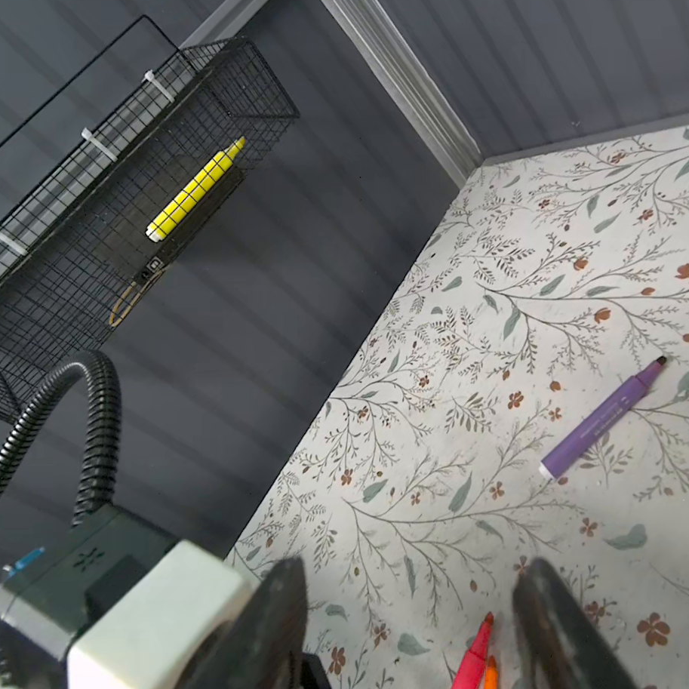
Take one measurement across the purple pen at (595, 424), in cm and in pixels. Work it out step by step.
Real span ≈ 12.2 cm
Endpoints: (544, 474), (665, 357)
Span in pixels = √((665 − 544)² + (474 − 357)²) = 168 px
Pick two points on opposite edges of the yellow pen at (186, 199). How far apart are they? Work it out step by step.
Real span ≈ 12.3 cm
Endpoints: (150, 239), (244, 138)
Span in pixels = √((244 − 150)² + (239 − 138)²) = 138 px
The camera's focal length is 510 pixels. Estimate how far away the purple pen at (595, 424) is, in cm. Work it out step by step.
Depth = focal length × real span / span in pixels = 510 × 12.2 / 168 = 37.0 cm
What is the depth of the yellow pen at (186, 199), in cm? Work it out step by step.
Depth = focal length × real span / span in pixels = 510 × 12.3 / 138 = 45.5 cm
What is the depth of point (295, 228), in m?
0.69
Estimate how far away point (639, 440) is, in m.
0.36
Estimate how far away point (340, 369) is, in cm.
74.0
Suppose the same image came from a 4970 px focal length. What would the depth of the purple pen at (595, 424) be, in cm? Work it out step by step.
Depth = focal length × real span / span in pixels = 4970 × 12.2 / 168 = 360.9 cm
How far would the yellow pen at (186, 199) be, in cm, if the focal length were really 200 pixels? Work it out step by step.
Depth = focal length × real span / span in pixels = 200 × 12.3 / 138 = 17.8 cm
